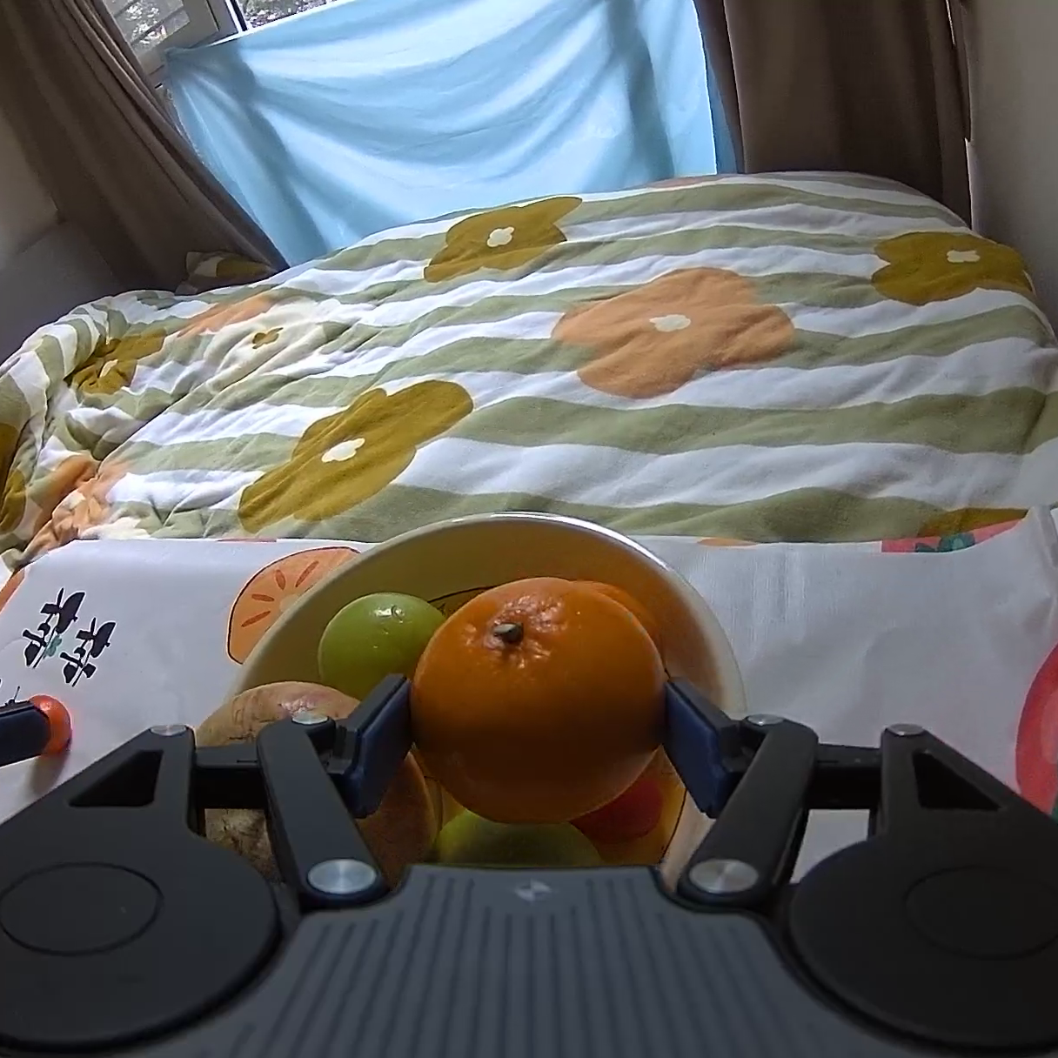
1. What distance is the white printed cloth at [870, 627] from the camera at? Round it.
It's 22 centimeters away.
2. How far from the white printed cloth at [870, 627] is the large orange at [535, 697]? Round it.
Around 17 centimeters, point to point.
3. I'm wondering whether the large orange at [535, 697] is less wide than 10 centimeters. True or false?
True.
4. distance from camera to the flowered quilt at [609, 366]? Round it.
Around 71 centimeters.
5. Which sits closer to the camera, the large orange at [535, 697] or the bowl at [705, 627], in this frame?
The nearer one is the large orange.
